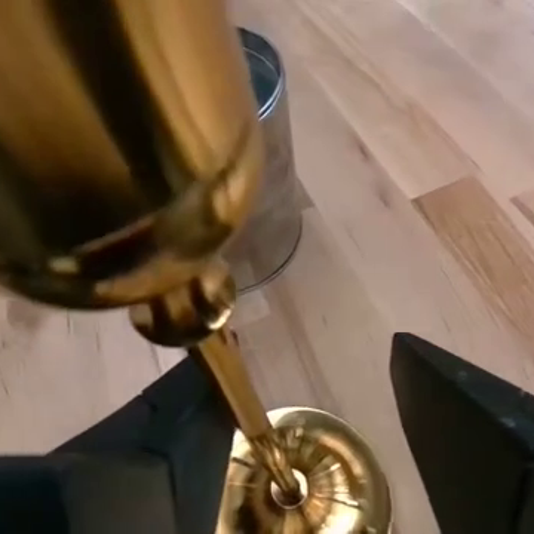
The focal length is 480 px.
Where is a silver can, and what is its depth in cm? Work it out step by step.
Location: (260, 252)
Opposite edges: (260, 283), (275, 49)
Size in the image = sqrt((275 - 260)^2 + (283 - 49)^2) = 234 px
True size: about 10.1 cm
Distance = focal length * true size / size in the image = 480 * 10.1 / 234 = 20.7 cm
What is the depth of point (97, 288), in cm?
5.0
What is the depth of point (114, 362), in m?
0.216
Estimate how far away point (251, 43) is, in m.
0.182
